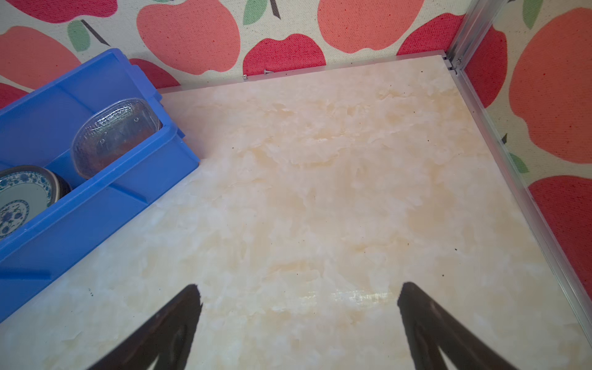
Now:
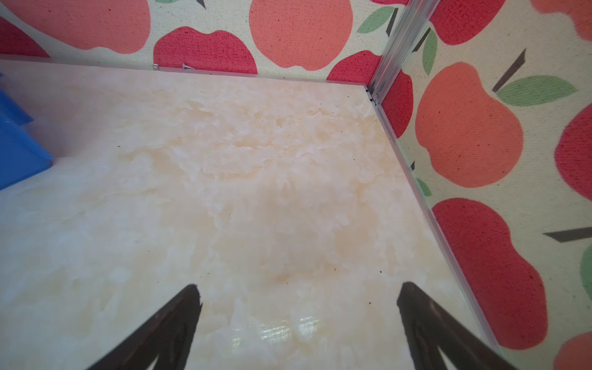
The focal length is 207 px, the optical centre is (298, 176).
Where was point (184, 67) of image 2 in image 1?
[265, 72]
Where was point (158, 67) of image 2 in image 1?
[247, 76]
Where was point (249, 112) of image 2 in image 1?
[322, 106]
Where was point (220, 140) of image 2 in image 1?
[301, 135]
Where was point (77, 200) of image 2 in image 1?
[216, 188]
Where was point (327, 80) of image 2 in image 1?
[398, 55]
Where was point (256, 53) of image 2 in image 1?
[324, 46]
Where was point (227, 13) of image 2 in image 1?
[298, 17]
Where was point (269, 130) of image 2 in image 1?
[341, 120]
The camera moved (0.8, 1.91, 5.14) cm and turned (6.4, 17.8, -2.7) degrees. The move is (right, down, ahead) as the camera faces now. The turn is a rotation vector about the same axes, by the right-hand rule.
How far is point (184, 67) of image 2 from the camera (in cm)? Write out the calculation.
In image 1: (265, 72)
Lens distortion: small, but non-square pixels can throw off triangulation
Depth ≈ 38.9 cm
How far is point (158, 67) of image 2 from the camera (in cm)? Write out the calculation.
In image 1: (247, 76)
Lens distortion: small, but non-square pixels can throw off triangulation
Depth ≈ 37.5 cm
